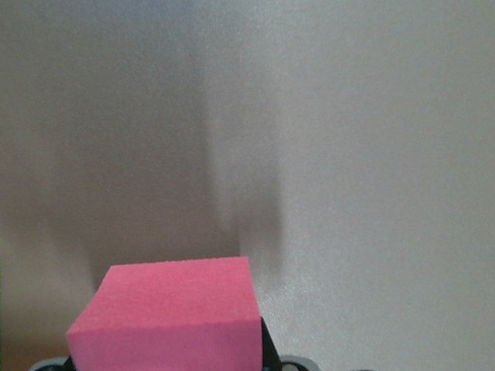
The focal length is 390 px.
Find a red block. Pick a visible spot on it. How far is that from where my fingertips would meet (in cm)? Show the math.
Where the fingertips would meet: pixel (180, 331), depth ≈ 16.4 cm
Red block: pixel (166, 344), depth ≈ 11.1 cm
Forward = object depth - fingertip depth = 11.1 - 16.4 = -5.3 cm
Right of the fingertips ≈ 0.0 cm
Down from the fingertips ≈ -1.6 cm
Distance = sqrt(forward^2 + right^2 + down^2) = sqrt((-5.3)^2 + 0.0^2 + (-1.6)^2) = 5.5 cm
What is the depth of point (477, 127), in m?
0.180
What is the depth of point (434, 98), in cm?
17.9
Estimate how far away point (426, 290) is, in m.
0.186
